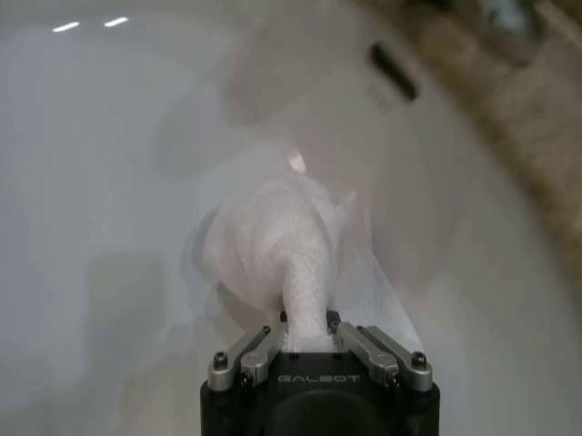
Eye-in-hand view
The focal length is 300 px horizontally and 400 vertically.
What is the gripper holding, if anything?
It is holding a crumpled piece of thin cloth or wipe.
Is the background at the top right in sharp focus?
No, the top right of the photo looks blurry.
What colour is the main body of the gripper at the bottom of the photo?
Black
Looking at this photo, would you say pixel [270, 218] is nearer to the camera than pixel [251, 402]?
no
